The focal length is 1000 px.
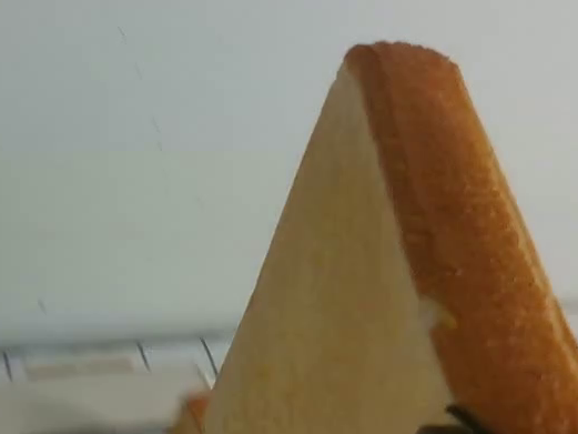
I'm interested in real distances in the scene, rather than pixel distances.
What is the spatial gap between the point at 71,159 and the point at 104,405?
15.6 centimetres

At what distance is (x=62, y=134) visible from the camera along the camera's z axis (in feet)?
1.814

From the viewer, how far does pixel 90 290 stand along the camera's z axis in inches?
25.43

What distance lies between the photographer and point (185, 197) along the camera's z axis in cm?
62.1

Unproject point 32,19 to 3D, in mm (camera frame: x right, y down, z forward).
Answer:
(-129, -100, 496)

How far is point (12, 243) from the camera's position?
594mm

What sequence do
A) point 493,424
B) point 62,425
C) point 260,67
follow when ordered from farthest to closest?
point 260,67 > point 62,425 > point 493,424

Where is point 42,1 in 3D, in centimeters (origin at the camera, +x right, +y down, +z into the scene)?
(-12.2, -10.8, 49.2)

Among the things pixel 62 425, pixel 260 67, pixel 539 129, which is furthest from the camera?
pixel 539 129

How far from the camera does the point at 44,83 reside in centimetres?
52.6

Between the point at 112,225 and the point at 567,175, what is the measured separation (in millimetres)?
336

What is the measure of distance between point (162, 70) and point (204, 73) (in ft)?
0.085

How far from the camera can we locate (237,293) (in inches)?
27.70

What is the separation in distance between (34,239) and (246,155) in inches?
5.50

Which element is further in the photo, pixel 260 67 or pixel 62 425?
pixel 260 67

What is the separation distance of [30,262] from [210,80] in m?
0.162

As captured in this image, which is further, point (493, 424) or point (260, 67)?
point (260, 67)

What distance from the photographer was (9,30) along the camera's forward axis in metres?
0.495

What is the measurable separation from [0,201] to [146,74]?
115 mm

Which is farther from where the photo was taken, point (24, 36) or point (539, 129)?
point (539, 129)

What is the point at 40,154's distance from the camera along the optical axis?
55.7 centimetres

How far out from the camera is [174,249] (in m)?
0.650

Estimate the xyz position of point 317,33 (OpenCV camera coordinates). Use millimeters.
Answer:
(15, -103, 575)
